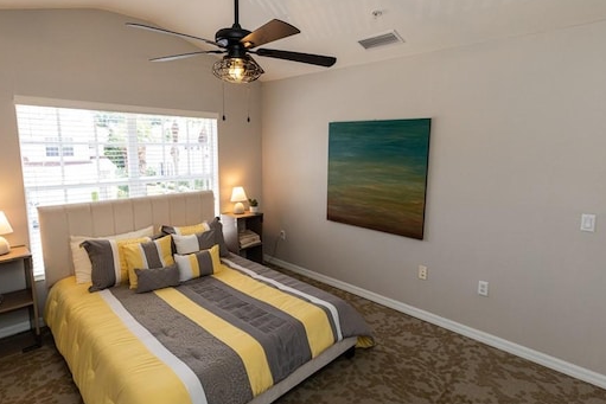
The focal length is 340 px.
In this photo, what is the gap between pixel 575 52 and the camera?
2.32 metres

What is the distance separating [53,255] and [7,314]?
639mm

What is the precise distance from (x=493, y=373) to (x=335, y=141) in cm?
255

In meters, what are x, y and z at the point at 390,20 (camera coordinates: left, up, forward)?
(-0.70, 1.46, 2.68)

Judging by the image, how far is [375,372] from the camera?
260 cm

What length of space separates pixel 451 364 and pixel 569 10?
8.69 ft

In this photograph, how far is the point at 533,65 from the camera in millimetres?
2496

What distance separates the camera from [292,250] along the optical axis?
4593 mm

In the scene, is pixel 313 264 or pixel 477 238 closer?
pixel 477 238

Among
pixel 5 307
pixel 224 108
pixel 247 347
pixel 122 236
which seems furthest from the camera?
pixel 224 108

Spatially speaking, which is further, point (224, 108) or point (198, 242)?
point (224, 108)

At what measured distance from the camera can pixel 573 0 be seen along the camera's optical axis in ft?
6.81

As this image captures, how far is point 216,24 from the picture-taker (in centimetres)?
319

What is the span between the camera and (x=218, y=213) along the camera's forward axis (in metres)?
4.45

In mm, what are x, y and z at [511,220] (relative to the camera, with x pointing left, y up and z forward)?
(-1688, -150, 2741)

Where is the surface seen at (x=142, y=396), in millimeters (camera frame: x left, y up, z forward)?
(760, -922, 1667)

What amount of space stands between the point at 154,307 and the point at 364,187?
2.23 metres

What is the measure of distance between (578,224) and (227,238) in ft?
11.0

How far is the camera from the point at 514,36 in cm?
254

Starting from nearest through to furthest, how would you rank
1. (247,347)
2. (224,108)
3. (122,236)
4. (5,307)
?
(247,347) → (5,307) → (122,236) → (224,108)

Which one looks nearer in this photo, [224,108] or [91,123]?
[91,123]

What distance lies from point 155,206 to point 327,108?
215cm

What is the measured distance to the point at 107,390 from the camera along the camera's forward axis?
1848 mm
